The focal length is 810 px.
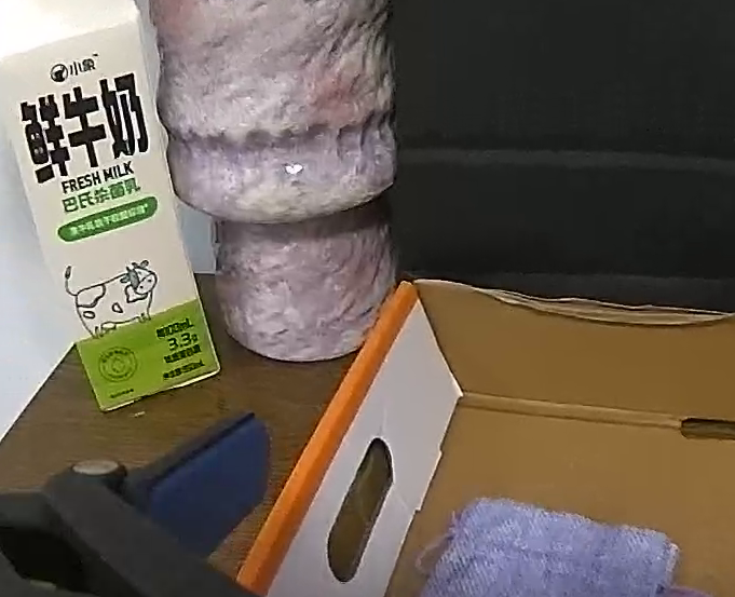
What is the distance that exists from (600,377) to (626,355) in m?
0.02

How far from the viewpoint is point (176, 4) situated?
34.2 centimetres

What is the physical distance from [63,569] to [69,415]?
0.35m

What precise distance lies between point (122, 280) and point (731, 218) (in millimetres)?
296

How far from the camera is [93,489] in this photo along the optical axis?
0.315ft

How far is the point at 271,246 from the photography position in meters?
0.41

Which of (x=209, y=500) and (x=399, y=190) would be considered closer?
(x=209, y=500)

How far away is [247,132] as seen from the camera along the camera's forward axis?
359mm

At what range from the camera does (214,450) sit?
12.8 cm

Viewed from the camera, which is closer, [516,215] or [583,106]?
[583,106]

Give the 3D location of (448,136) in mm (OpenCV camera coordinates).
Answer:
(36, -73, 360)

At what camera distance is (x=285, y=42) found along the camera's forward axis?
0.34 meters

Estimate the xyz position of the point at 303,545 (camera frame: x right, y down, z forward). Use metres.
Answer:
(-0.023, 0.082, 0.261)

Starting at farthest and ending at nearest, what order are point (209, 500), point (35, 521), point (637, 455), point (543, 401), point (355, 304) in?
point (355, 304) → point (543, 401) → point (637, 455) → point (209, 500) → point (35, 521)

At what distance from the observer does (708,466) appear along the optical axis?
1.115 feet

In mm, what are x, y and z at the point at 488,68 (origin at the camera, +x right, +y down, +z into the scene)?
(51, -100, 339)

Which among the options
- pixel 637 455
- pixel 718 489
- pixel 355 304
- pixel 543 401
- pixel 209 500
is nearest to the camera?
pixel 209 500

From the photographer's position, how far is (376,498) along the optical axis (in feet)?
1.03

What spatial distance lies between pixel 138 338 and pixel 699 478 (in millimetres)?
285

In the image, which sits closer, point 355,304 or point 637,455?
point 637,455

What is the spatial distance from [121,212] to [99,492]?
303 mm

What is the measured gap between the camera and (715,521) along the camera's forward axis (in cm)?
31.4

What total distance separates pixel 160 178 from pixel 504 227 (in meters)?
0.17
